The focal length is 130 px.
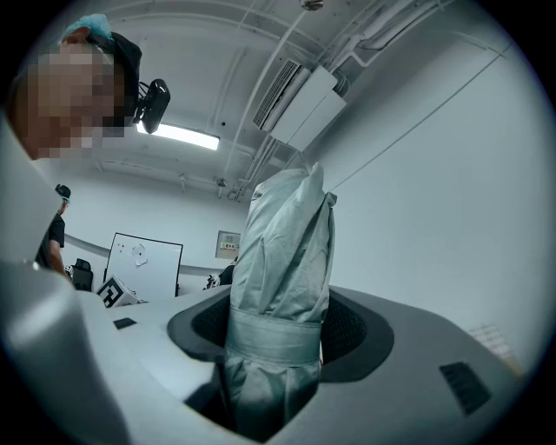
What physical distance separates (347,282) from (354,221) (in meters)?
0.554

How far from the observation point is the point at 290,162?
6.925 ft

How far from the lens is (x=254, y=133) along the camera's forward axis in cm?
194.3

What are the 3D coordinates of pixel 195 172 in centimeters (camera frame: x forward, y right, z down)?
(226.8, -162.6, -96.7)

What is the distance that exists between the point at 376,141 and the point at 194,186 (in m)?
3.178

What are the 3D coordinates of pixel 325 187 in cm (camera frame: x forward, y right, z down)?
(150.8, 58.9, -41.1)

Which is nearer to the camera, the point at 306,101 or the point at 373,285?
the point at 373,285

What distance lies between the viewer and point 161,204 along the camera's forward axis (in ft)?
6.839

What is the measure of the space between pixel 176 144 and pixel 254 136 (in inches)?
56.06

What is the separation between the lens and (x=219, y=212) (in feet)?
8.814

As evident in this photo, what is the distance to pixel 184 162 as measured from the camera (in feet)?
7.113

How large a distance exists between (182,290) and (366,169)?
10.331ft

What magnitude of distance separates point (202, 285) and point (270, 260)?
8.735 ft

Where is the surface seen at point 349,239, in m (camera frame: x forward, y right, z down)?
(1.093, 0.661, 0.167)

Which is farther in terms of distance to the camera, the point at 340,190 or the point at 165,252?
the point at 165,252

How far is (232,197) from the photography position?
2908 mm

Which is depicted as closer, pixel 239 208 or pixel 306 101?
pixel 306 101

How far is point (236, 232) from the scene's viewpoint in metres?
2.724

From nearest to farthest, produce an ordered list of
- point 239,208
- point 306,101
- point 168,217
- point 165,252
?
point 306,101
point 165,252
point 168,217
point 239,208

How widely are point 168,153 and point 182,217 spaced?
1301mm

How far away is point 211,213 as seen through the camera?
2584mm

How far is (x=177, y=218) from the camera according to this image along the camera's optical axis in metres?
2.190

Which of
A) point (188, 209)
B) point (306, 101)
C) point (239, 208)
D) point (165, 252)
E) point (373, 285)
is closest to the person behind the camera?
point (373, 285)
